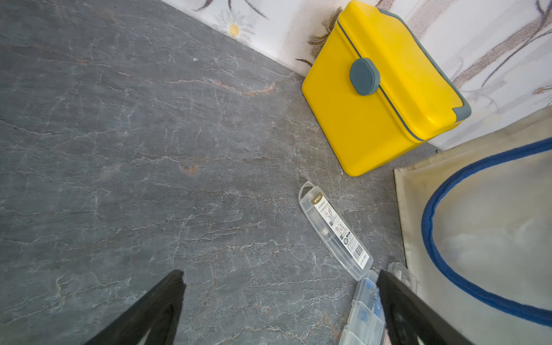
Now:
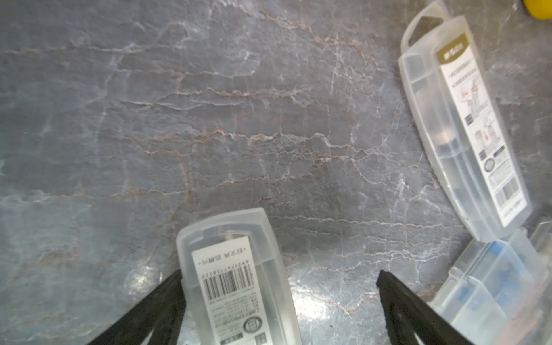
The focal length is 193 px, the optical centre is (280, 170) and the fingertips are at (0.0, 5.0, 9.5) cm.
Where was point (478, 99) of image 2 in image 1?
[332, 214]
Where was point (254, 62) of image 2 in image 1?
[240, 213]
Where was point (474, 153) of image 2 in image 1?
[337, 237]
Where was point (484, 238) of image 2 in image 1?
[357, 278]
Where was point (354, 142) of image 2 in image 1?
[288, 241]
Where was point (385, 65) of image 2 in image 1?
[295, 205]
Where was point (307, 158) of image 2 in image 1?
[268, 252]
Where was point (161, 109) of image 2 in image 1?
[202, 241]
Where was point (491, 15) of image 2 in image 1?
[333, 178]
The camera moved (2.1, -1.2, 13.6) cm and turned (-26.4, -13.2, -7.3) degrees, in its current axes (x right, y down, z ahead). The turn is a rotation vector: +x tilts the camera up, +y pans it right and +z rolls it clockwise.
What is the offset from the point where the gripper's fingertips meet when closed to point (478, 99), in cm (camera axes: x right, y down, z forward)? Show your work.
Same point in image 1: (332, 214)
Lens distortion: small
Without the rotation = (332, 214) rotated by (26.4, 13.2, 7.3) degrees = (383, 133)
Disparity in x = 383 - 478 = -95 px
Pixels from centre = 383 - 280 = 103 px
Depth = (focal length * move right - pixels from centre * move ahead) / disparity = (193 * 2.1 - 103 * 13.6) / (-95) = (405.3 - 1400.8) / (-95) = -995.5 / (-95) = 10.5 cm
Right of the camera ~ 10.8 cm
Down from the camera ~ -3.6 cm
Offset = (right, down, depth) - fingertips = (10.8, -3.6, 10.5) - (0.0, 5.0, 9.5) = (10.8, -8.6, 1.0) cm
Between the fingers? no
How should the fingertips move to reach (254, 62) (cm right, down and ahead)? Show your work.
Same point in image 1: (240, 213)
Lens distortion: small, but non-square pixels can throw off triangulation
Estimated depth ~ 9.7 cm
Right of the camera ~ -1.3 cm
Down from the camera ~ -5.1 cm
Offset = (right, down, depth) - fingertips = (-1.3, -5.1, 9.7) - (0.0, 5.0, 9.5) = (-1.3, -10.1, 0.2) cm
Between the fingers? no
